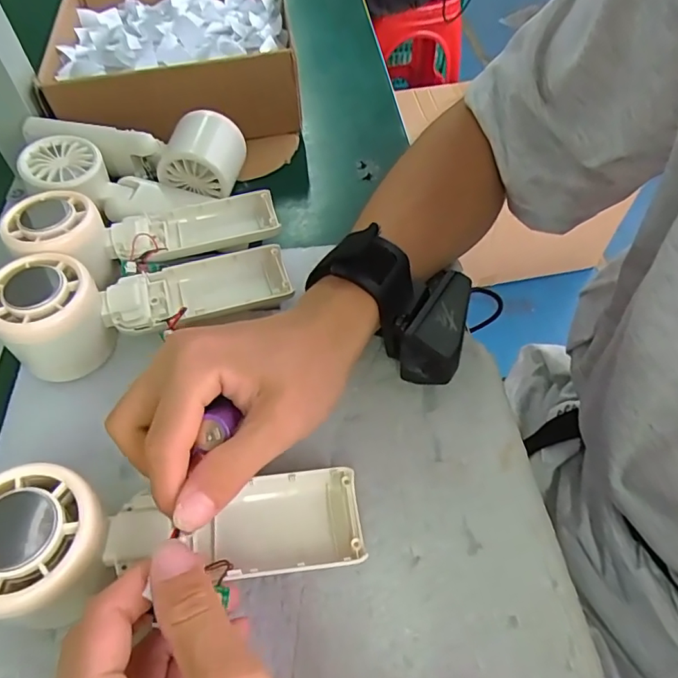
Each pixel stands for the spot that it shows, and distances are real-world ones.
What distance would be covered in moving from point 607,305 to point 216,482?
315 mm

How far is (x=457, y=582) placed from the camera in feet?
0.762

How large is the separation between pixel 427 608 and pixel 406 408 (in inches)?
3.81

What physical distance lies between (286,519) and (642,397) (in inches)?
7.48

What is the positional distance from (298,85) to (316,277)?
213mm

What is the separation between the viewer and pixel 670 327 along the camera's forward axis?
0.246 m

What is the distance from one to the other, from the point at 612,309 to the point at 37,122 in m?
0.443

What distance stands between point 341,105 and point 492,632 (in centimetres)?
43.8

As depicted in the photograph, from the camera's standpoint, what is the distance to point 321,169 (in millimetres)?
418

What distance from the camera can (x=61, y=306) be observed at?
0.256 meters

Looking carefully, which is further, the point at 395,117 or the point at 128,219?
the point at 395,117

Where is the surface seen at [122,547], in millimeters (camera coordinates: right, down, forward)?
(-93, 88, 212)

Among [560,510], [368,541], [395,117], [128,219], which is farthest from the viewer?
[395,117]

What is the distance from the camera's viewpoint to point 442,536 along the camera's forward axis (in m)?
0.244

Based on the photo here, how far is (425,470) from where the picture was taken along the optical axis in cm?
26.3

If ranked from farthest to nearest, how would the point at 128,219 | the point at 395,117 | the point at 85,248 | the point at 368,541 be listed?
the point at 395,117, the point at 128,219, the point at 85,248, the point at 368,541

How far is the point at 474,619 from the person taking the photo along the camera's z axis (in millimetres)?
224

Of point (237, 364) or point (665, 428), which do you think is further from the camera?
point (665, 428)

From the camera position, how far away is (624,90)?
0.260 meters

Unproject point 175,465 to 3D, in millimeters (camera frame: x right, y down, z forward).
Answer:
(-64, 50, 196)

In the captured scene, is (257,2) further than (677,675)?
Yes

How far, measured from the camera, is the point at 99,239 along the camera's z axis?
305mm

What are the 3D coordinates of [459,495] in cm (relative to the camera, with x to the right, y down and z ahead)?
(5.9, 7.8, 25.4)
